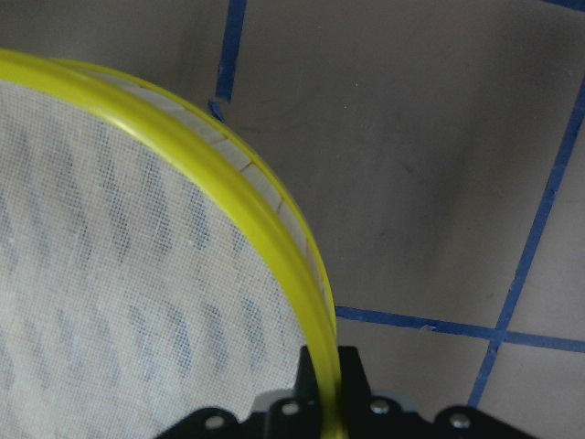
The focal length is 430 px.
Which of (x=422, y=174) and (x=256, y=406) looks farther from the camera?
(x=422, y=174)

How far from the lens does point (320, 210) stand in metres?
0.29

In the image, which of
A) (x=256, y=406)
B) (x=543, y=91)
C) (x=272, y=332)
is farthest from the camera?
(x=543, y=91)

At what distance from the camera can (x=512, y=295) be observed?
1.058 ft

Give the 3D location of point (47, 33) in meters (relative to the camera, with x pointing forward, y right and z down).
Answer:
(0.248, -0.145, -0.109)

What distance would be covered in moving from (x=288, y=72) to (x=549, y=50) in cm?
17.0

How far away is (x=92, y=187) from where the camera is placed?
144mm

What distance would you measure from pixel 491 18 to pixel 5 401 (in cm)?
32.7

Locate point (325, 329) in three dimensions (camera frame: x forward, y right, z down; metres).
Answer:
(0.124, 0.009, 0.032)

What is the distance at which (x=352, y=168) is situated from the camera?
28.5 centimetres

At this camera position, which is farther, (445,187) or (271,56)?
(445,187)

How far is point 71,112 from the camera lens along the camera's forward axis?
134 mm

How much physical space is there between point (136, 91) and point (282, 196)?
0.178ft

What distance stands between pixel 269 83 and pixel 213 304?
0.16 m

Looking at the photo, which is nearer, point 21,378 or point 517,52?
point 21,378

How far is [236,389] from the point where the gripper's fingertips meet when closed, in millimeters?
35

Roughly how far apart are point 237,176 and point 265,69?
0.553 ft

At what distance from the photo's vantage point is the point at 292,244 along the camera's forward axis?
12.0 cm

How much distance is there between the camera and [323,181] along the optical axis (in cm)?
28.6

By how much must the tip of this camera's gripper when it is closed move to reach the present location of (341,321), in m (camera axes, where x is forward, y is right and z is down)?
(0.158, 0.023, 0.018)

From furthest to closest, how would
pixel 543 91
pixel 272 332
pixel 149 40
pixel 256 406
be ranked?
pixel 543 91
pixel 149 40
pixel 272 332
pixel 256 406

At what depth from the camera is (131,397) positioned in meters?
0.17

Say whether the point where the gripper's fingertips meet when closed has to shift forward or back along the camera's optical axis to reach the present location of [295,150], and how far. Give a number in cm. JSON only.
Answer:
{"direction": "forward", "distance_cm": 11.9}

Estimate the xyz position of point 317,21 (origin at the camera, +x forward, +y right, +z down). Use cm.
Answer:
(25.8, 1.4, -12.0)

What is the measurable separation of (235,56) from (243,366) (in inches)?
7.29

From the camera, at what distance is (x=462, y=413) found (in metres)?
0.11

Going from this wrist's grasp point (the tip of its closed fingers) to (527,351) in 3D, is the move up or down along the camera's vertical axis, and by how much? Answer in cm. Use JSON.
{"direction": "down", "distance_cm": 4.8}
